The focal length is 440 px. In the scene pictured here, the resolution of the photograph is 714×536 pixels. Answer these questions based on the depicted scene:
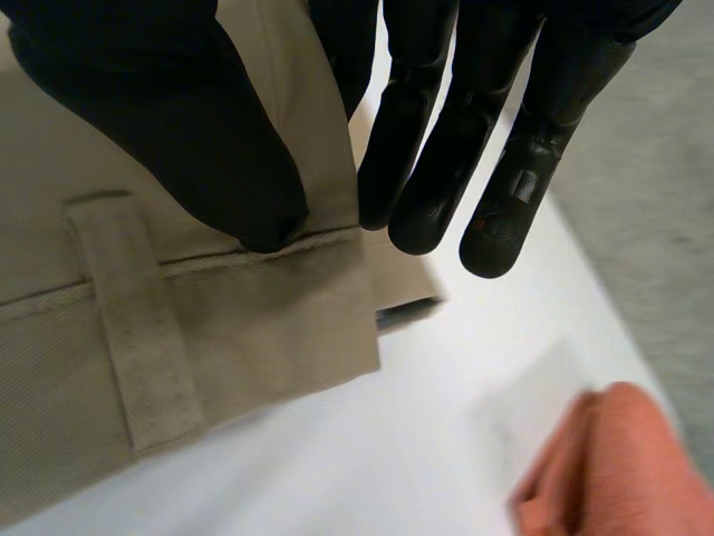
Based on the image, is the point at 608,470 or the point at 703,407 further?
the point at 703,407

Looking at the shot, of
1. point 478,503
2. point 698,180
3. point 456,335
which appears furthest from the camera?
point 698,180

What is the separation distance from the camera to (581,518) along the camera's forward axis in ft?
0.911

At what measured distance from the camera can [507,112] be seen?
1.994ft

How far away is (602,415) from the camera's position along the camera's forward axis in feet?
1.106

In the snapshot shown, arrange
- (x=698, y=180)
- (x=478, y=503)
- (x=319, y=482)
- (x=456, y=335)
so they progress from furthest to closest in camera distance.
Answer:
(x=698, y=180), (x=456, y=335), (x=478, y=503), (x=319, y=482)

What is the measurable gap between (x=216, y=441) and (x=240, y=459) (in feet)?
0.041

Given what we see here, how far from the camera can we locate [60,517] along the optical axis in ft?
0.446

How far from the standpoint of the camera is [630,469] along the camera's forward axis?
0.294 metres

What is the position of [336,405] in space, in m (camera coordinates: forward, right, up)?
(0.221, -0.008, -0.071)

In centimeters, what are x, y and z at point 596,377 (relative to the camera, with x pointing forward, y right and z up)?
(44.8, 24.9, -11.6)

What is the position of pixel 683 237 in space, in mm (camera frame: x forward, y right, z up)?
(529, 401, 33)

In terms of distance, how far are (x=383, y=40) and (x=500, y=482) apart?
0.396m

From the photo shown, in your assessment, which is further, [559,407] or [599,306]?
[599,306]

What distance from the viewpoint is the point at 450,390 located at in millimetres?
282

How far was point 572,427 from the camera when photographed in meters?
0.350

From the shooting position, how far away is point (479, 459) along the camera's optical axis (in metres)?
0.274

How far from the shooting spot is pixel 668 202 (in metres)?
0.528

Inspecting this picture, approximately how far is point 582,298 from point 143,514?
0.511m

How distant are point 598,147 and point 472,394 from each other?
421mm

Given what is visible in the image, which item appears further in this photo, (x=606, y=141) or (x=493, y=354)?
(x=606, y=141)

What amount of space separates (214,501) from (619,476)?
0.878 feet

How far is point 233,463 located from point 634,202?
572mm
